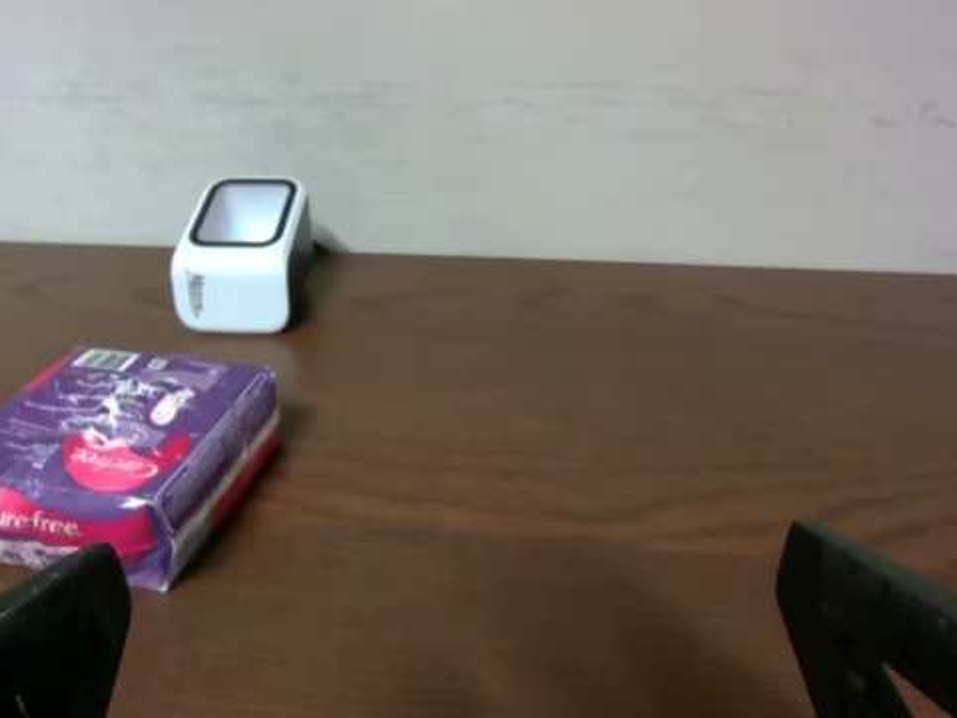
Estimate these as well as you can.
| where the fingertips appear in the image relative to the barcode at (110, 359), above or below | below |
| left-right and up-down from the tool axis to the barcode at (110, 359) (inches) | left by 7.1 / down by 3.0 |
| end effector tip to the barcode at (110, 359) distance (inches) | 12.3 |
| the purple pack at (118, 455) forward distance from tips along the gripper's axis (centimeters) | 16.5 |
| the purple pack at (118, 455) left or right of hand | left |
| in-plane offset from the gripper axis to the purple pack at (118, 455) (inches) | left by 5.6 / down by 3.4 |
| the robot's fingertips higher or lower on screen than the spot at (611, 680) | higher |
